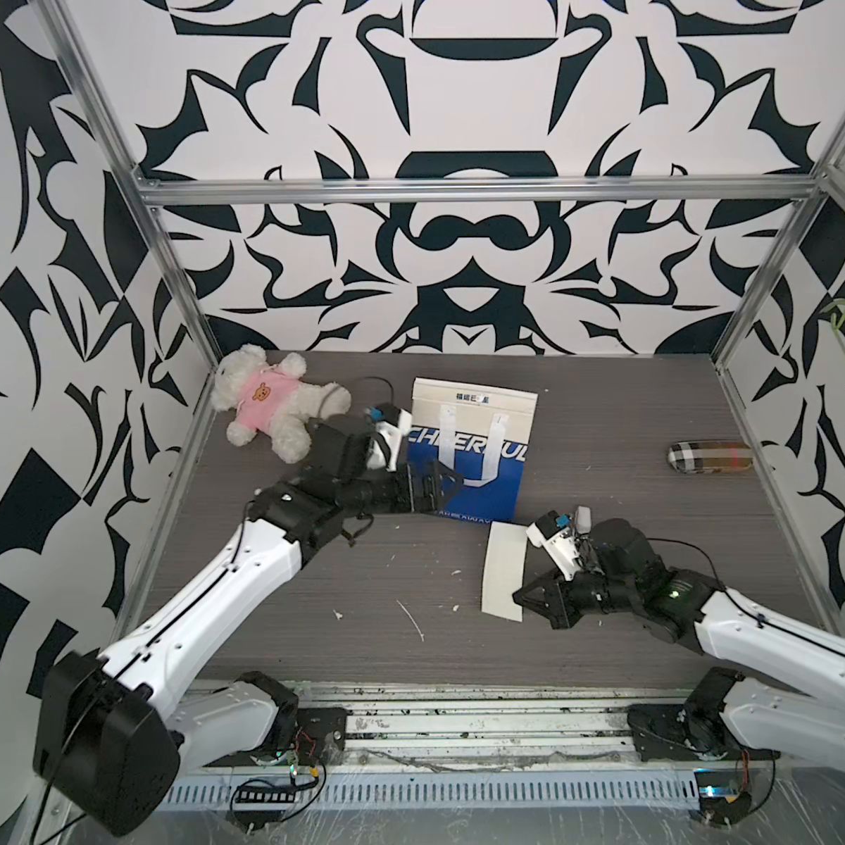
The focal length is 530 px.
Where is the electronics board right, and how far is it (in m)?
(717, 789), 0.715 m
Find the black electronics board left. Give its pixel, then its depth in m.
(251, 794), 0.736 m
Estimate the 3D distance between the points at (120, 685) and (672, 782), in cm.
70.0
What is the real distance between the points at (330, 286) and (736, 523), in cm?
94.6
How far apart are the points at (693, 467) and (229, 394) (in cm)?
91.8
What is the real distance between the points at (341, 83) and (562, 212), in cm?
44.2
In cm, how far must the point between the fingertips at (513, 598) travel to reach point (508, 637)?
9.9
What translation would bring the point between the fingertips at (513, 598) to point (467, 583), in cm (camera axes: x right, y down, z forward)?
-6.3, 1.5, 11.6
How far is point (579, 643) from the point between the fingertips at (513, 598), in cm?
14.8
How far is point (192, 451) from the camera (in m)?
1.114
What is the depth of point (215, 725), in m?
0.533
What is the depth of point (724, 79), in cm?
82.9
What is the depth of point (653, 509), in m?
0.986
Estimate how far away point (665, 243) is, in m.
1.054
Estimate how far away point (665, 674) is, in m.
0.809
